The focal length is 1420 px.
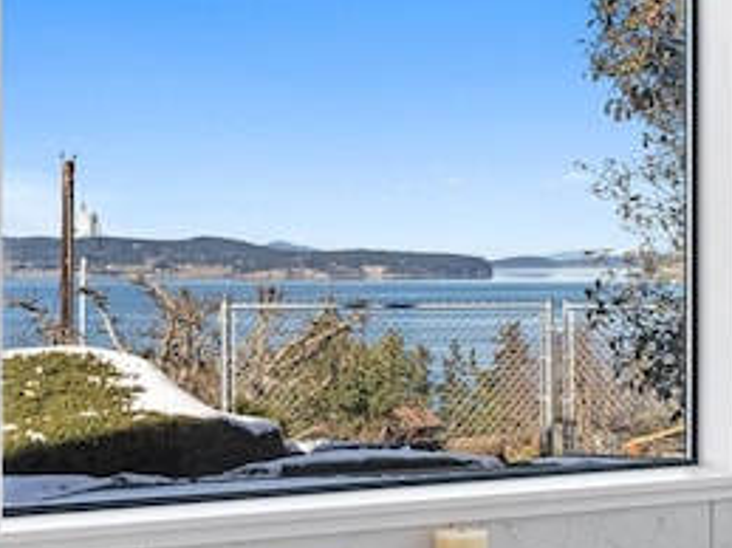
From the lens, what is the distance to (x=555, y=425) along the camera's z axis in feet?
10.1

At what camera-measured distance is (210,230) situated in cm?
291

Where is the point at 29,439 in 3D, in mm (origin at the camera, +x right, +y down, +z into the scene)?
(-608, 303, 2683)

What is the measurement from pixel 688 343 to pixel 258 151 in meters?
1.04

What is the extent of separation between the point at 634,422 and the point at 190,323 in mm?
1020

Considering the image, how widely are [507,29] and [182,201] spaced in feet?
2.80

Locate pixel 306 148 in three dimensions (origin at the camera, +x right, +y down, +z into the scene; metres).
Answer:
(-0.12, -0.26, 3.01)

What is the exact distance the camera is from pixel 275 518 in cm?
262

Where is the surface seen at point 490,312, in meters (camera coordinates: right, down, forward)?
(0.27, 0.08, 3.09)

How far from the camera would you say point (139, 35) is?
2.89m

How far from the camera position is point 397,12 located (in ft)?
10.2

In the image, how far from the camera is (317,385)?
2937 millimetres

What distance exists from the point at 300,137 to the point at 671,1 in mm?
908

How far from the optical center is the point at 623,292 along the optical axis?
10.5 feet

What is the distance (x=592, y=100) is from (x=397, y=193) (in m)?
0.53

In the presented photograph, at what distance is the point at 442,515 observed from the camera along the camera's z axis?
2738 millimetres

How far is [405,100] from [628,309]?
0.69m

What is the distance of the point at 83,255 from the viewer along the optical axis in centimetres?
278
